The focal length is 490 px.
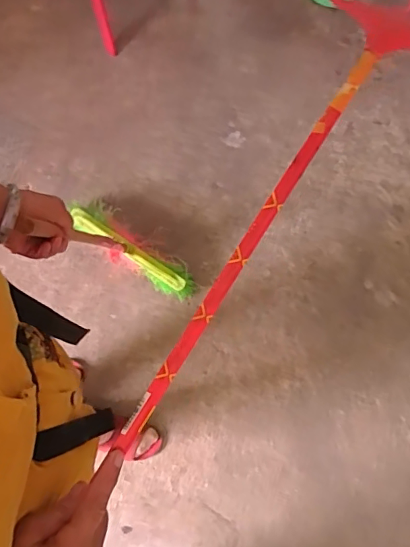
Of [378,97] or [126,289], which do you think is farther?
[378,97]

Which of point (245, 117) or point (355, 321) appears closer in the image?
point (355, 321)

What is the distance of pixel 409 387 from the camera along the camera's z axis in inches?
52.04

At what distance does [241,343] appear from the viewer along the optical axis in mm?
1344

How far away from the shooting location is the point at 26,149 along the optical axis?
1487 mm

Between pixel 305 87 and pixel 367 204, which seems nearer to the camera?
pixel 367 204

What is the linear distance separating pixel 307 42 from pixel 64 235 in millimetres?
1373

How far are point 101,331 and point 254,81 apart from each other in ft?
3.011

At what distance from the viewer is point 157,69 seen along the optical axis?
4.968 ft

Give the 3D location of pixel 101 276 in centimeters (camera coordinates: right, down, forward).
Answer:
(-29.8, 1.0, 138.9)

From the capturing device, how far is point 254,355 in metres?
1.340

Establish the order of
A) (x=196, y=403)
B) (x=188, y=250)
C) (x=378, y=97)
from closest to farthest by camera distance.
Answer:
(x=196, y=403)
(x=188, y=250)
(x=378, y=97)

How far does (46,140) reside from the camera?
1494 mm

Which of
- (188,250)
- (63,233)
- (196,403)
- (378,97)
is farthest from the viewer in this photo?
(378,97)

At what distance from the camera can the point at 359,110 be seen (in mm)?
1574

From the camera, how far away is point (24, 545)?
1.180 feet

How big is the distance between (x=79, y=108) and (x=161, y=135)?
0.266 m

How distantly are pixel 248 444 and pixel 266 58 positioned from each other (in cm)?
122.7

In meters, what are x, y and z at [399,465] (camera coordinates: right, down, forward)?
(0.509, 0.505, 1.267)

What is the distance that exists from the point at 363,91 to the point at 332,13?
0.295 metres

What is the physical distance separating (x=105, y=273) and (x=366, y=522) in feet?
3.141

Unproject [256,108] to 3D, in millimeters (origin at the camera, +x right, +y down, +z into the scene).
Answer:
(160, -518, 1554)

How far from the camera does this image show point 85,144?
1.491 meters
